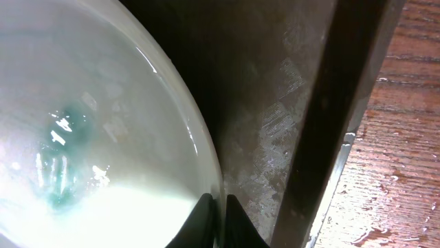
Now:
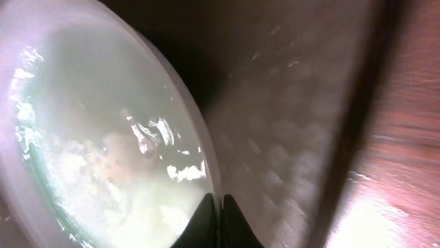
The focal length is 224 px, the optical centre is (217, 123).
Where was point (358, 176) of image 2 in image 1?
[348, 137]
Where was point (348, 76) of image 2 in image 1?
out of view
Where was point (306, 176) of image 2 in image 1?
[277, 143]
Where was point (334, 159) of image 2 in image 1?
[315, 116]
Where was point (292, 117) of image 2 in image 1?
[255, 58]
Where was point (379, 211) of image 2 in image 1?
[373, 182]
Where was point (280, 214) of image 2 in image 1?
[246, 194]
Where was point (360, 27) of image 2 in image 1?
out of view
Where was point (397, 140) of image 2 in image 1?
[403, 84]
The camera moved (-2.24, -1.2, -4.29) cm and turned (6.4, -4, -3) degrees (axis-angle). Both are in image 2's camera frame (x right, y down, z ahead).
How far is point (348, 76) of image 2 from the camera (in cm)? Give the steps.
Same point in image 1: out of view, so can't triangulate
Depth by eye ≈ 12.7 cm
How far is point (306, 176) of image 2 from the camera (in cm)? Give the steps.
Same point in image 1: (277, 143)
Lens distortion: small
With the camera's turn undone = (277, 143) rotated by (-6.4, 4, 3) degrees = (293, 173)
Shift in x = 293 - 306 = -13 px
Pixels from centre = 293 - 217 = 76 px
Depth = (focal length · move right - pixels from centre · move ahead) / shift = (224 · (-2.24) - 76 · (-4.29)) / (-13) = (-501.76 - (-326.04)) / (-13) = -175.72 / (-13) = 13.5 cm
